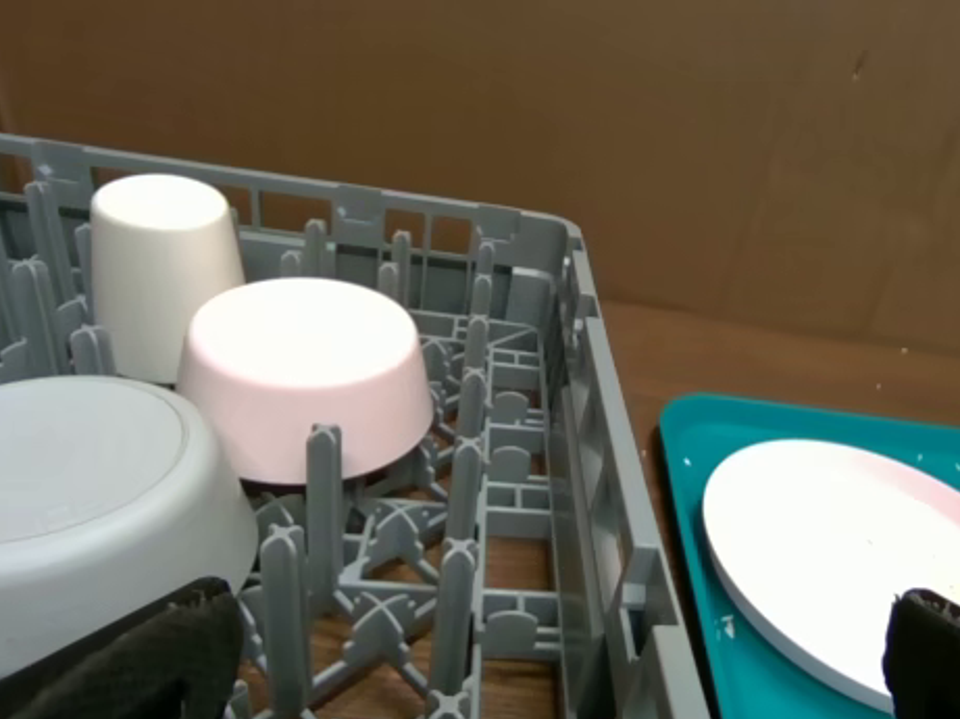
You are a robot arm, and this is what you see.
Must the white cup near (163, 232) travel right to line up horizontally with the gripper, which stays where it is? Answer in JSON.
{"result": true}

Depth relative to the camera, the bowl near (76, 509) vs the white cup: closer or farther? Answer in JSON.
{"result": "closer"}

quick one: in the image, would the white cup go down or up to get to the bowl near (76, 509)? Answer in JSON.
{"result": "down"}

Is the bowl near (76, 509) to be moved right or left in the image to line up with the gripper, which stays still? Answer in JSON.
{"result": "right"}

